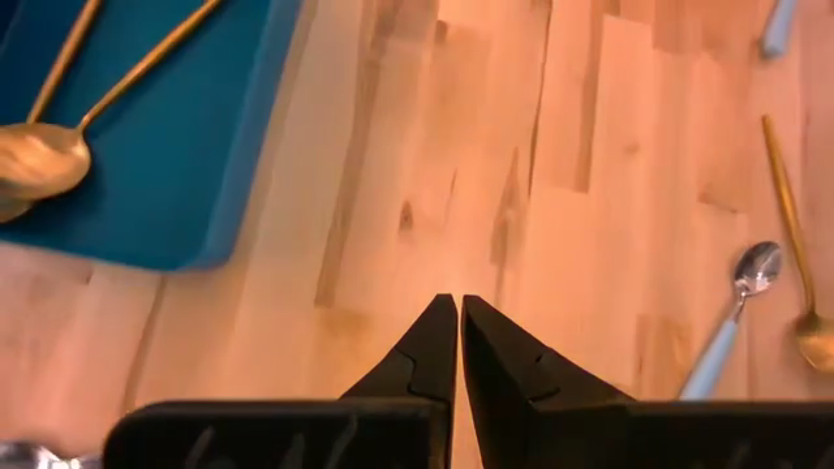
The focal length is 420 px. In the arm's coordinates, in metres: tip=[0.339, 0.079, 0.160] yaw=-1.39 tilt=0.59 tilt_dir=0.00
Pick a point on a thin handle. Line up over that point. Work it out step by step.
Thin handle: at (186, 26)
Going straight down, the gripper lands at: (407, 328)
Offset right in the image ≈ -0.151 m
Offset up in the image ≈ 0.196 m
Image right, in the arm's axes = (cos(yaw), sin(yaw)) = (cos(-1.39), sin(-1.39)) = (0.180, -0.984)
Image up, in the arm's axes = (-sin(yaw), cos(yaw)) = (0.984, 0.180)
Move = offset right * image right + offset up * image up = -0.151 * (0.180, -0.984) + 0.196 * (0.984, 0.180) = (0.166, 0.184) m
Target = tip + move = (0.339, 0.079) + (0.166, 0.184) = (0.505, 0.263) m
Length of the move = sqrt(0.166^2 + 0.184^2) = 0.248 m
Lined up before moving (within 0.02 m)? 0.248 >= 0.02, so no
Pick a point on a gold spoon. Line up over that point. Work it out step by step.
Gold spoon: at (815, 331)
Going straight down, the gripper lands at: (407, 328)
Offset right in the image ≈ 0.291 m
Offset up in the image ≈ -0.003 m
Image right, in the arm's axes = (cos(yaw), sin(yaw)) = (cos(-1.39), sin(-1.39)) = (0.180, -0.984)
Image up, in the arm's axes = (-sin(yaw), cos(yaw)) = (0.984, 0.180)
Move = offset right * image right + offset up * image up = 0.291 * (0.180, -0.984) + (-0.003) * (0.984, 0.180) = (0.049, -0.287) m
Target = tip + move = (0.339, 0.079) + (0.049, -0.287) = (0.388, -0.208) m
Length of the move = sqrt(0.049^2 + (-0.287)^2) = 0.291 m
Lined up before moving (within 0.02 m)? 0.291 >= 0.02, so no
